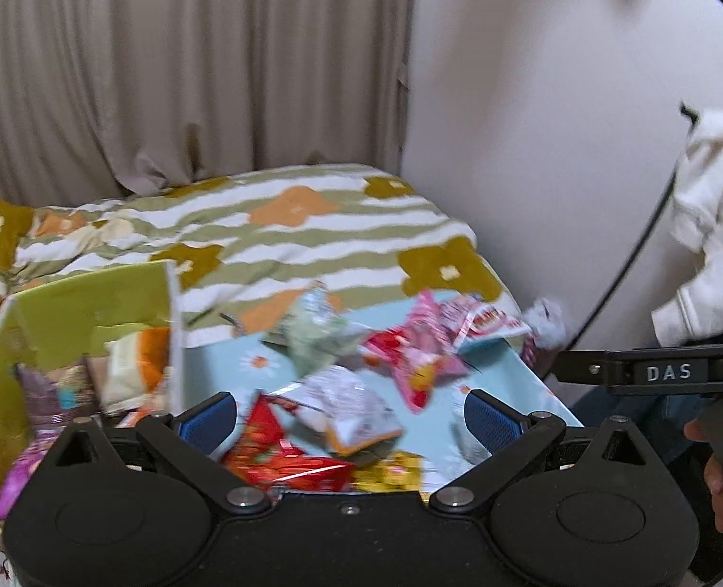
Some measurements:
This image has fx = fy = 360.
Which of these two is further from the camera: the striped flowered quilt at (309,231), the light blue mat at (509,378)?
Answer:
the striped flowered quilt
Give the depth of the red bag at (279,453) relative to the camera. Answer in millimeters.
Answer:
~279 mm
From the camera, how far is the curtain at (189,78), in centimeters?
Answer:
~99.1 cm
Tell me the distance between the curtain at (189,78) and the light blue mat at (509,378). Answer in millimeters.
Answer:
~1322 mm
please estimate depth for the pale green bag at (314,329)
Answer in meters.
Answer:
~0.390 m
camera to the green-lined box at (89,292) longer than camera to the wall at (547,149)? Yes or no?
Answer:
no
